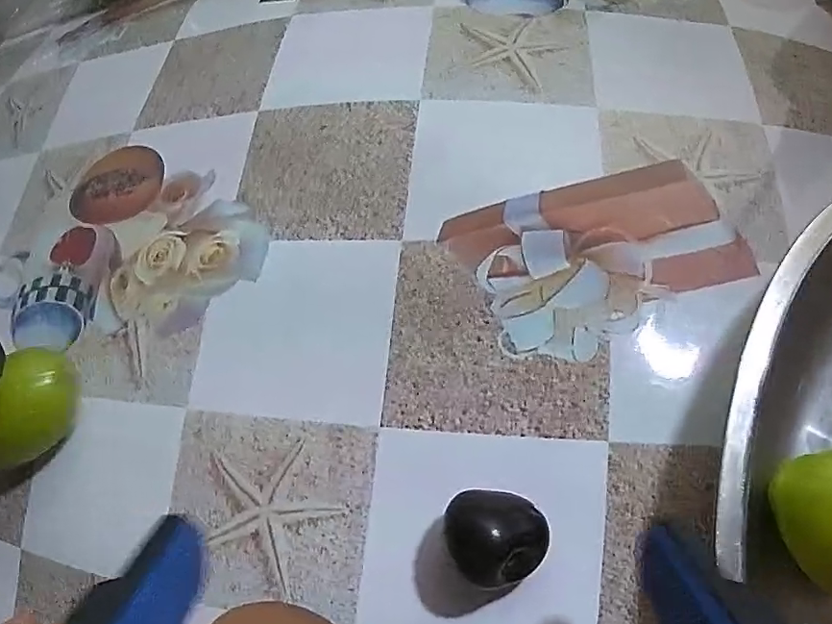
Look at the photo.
Kindly provide the distance between the dark plum near x=496, y=552 and the checked oilcloth table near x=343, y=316.
(A) 2.0 inches
(B) 3.5 inches
(C) 6.1 inches
(D) 10.6 inches
-> (B) 3.5 inches
What's the minimum gripper opening that fits around the dark plum?
(A) 1.1 inches
(B) 2.1 inches
-> (A) 1.1 inches
Please tell me whether the checked oilcloth table or the dark plum is farther from the camera.
(A) the dark plum
(B) the checked oilcloth table
-> (B) the checked oilcloth table
